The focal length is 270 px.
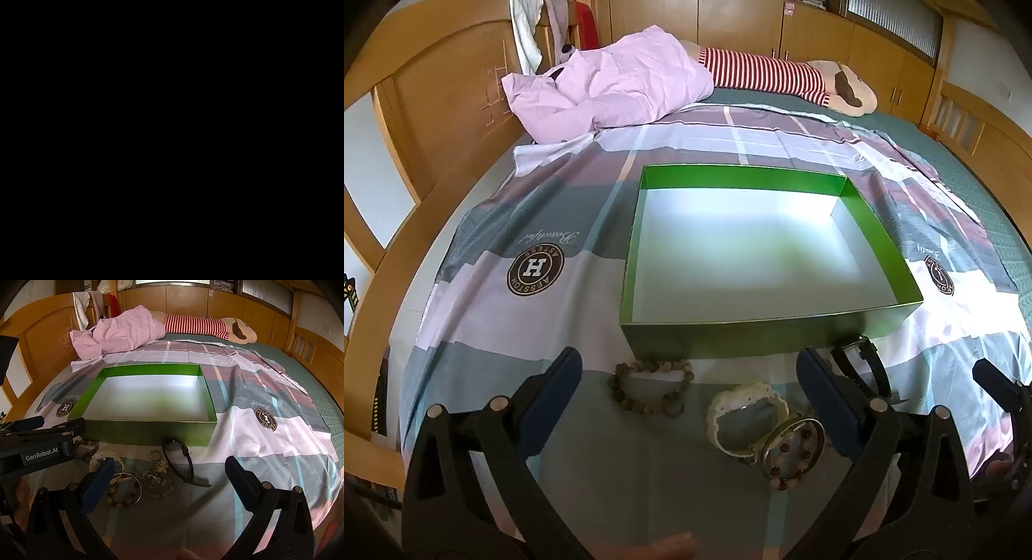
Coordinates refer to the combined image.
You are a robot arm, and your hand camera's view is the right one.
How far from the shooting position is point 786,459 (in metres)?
0.170

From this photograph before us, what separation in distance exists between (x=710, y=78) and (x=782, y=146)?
34.8 centimetres

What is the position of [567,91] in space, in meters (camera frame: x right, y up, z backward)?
(-0.279, 0.421, -0.458)

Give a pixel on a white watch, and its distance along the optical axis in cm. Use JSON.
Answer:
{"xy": [746, 416], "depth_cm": 19.6}

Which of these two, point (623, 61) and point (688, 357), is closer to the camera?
point (688, 357)

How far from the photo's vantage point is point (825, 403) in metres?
0.081

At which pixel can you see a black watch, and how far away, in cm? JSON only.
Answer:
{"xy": [863, 367], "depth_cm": 21.6}

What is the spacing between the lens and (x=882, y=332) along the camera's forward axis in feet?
0.731

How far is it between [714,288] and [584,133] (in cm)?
40.5

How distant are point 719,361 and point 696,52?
1.029 m

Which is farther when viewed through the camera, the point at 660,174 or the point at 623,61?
the point at 623,61

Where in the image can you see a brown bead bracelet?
(645, 388)

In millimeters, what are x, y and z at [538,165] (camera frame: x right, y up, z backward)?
(-282, 205, -412)

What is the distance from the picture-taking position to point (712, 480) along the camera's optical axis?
16.2 centimetres

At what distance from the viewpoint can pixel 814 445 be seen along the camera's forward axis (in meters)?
0.174

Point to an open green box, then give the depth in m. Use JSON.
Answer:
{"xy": [731, 333], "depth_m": 0.185}

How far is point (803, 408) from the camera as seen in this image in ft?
0.646

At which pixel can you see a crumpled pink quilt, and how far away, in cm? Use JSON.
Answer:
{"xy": [610, 87], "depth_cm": 48.7}

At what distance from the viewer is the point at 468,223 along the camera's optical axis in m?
0.321

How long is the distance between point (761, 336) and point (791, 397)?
2.83 inches

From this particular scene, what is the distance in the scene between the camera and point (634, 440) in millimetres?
181
